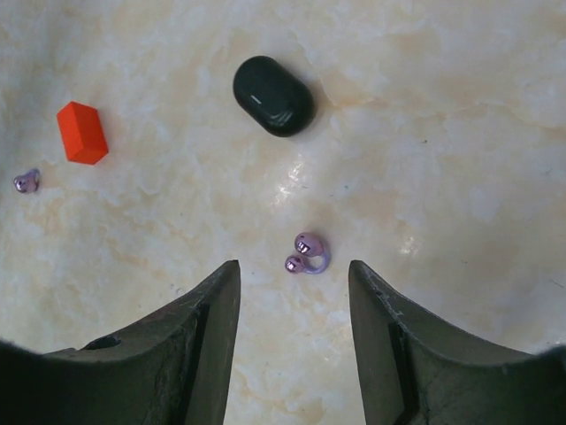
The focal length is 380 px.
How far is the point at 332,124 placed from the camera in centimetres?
25.3

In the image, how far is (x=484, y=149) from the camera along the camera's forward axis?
206 mm

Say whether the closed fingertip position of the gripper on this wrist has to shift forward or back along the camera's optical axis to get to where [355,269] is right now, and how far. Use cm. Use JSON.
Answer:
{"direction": "back", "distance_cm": 2.1}

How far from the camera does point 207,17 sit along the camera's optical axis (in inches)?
12.36

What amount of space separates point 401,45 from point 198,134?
166mm

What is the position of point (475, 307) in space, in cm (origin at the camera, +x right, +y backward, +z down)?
(10.6, -20.3, 5.2)

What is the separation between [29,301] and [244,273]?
0.274 meters

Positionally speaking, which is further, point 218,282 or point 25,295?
point 25,295

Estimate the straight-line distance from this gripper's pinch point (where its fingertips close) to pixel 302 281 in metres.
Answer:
0.111

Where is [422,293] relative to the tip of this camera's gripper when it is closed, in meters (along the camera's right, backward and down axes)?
(0.076, -0.069, 0.026)

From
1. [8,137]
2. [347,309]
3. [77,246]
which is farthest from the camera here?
[8,137]

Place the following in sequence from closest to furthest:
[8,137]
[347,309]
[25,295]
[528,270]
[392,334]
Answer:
1. [392,334]
2. [528,270]
3. [347,309]
4. [25,295]
5. [8,137]

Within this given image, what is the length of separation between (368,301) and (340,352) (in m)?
0.152

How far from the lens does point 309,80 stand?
263mm

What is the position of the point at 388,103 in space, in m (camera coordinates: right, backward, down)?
(0.066, -0.235, -0.068)

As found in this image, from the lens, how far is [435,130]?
0.721 feet

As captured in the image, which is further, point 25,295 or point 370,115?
point 25,295

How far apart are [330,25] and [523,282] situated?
0.200 meters

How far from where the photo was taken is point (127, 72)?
1.176 feet

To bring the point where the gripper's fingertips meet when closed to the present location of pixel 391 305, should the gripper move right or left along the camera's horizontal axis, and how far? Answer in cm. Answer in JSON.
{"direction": "right", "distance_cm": 2.2}

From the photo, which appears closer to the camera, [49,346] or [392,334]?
[392,334]

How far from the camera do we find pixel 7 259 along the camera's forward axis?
43.7 centimetres

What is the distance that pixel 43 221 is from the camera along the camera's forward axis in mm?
407

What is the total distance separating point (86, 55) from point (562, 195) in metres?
0.422

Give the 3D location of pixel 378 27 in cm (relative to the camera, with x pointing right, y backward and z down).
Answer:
(6.2, -24.1, -11.9)

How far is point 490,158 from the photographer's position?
0.670 ft

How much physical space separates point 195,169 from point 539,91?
0.778 feet
